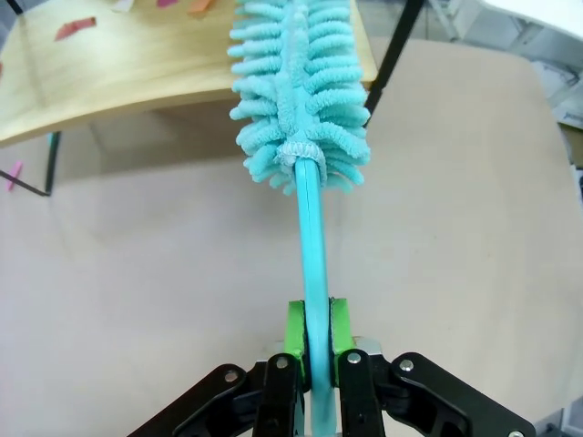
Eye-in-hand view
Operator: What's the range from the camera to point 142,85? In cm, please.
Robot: Maybe 22.1 cm.
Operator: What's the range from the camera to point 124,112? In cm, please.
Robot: Maybe 22.5 cm.
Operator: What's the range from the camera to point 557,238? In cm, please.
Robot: Maybe 38.4 cm.
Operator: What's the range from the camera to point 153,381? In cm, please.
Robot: Maybe 32.5 cm.
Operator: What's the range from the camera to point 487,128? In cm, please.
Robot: Maybe 41.0 cm.
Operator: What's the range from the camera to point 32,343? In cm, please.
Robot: Maybe 32.0 cm.
